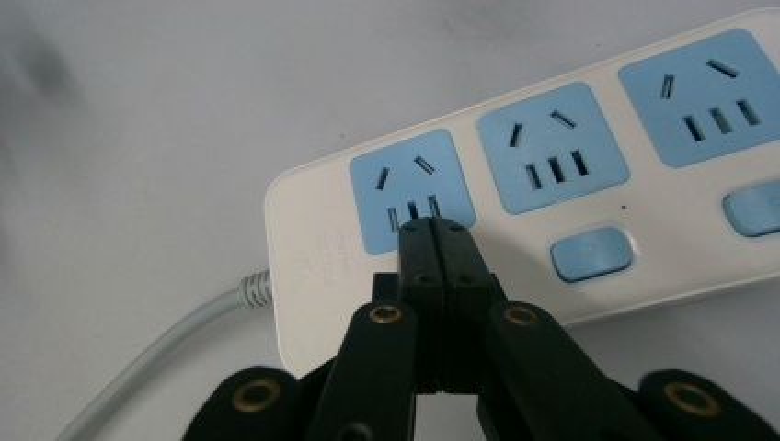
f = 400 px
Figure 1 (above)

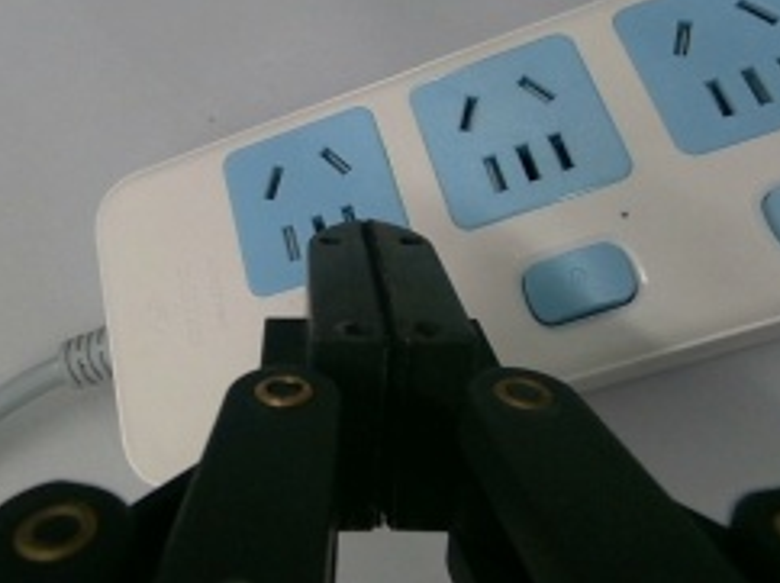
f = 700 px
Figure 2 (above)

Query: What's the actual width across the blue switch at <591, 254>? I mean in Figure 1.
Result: 1 centimetre.
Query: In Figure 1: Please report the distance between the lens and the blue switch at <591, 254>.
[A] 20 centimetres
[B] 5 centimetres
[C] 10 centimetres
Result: C
